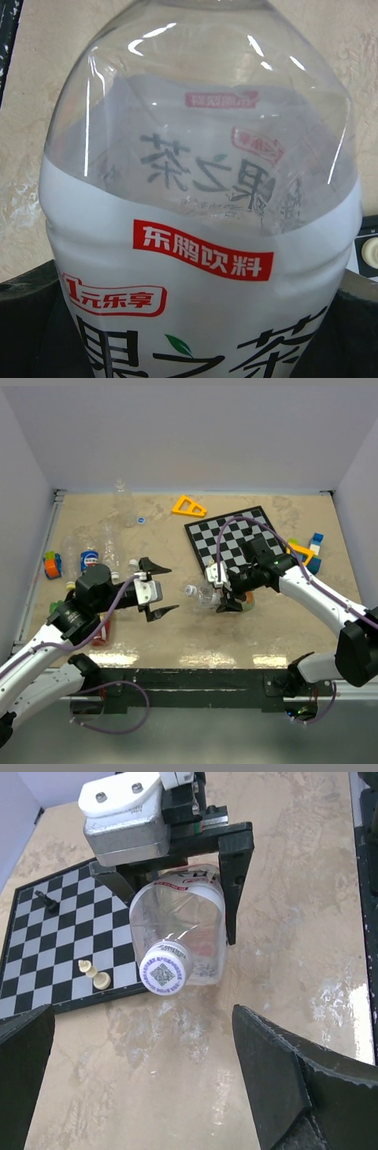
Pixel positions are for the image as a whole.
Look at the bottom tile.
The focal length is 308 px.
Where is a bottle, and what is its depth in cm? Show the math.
Location: (186, 922)
Edges: (131, 938), (225, 923)
Size in pixels = sqrt((225 - 131)^2 + (938 - 923)^2) = 95 px
Physical size ≈ 7.0 cm
Depth = focal length * physical size / size in pixels = 308 * 7.0 / 95 = 22.7 cm
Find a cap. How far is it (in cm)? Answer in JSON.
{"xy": [164, 969], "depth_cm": 18.1}
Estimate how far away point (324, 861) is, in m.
0.442
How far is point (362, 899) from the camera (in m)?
0.393
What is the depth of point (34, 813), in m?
0.836
